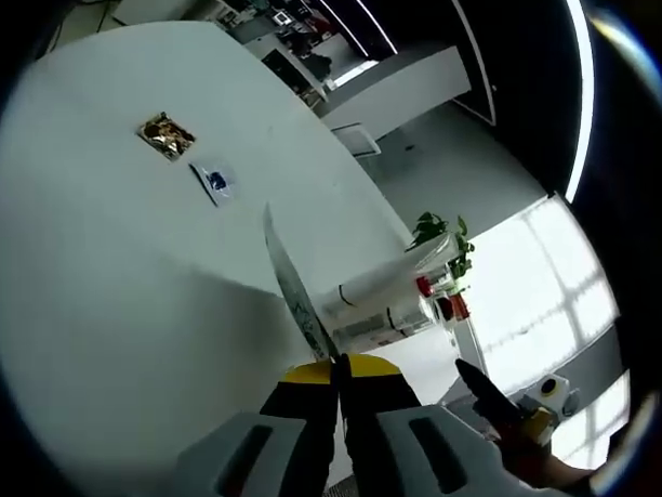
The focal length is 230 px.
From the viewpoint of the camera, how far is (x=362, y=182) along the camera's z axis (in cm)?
100.8

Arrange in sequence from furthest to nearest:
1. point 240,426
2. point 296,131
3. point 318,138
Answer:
point 318,138 → point 296,131 → point 240,426

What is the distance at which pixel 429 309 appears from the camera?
0.264m

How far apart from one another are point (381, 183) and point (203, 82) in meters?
3.205

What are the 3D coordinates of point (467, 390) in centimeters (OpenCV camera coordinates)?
(137.4, 143.0, 166.8)

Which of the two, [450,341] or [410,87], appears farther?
[410,87]

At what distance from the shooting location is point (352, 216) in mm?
608

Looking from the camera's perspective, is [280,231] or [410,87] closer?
[280,231]

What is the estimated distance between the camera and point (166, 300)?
0.439 feet

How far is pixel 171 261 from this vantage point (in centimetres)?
15.2

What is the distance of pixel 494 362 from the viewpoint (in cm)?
166.7

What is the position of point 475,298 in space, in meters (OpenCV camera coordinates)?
(1.540, 0.531, 2.052)

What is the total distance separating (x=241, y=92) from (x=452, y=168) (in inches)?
119.54

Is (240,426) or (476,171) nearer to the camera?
(240,426)

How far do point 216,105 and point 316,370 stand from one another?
1.354ft

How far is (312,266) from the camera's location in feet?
1.073

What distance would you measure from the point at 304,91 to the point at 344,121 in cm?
71.7

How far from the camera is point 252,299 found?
208 mm

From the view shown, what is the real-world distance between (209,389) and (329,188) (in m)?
0.506

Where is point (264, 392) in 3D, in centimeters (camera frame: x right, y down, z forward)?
(-5.8, 12.4, 16.3)

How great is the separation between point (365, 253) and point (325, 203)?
15.8 cm

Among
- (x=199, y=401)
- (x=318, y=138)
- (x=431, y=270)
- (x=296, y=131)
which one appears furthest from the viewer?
(x=318, y=138)

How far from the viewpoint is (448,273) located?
0.921ft
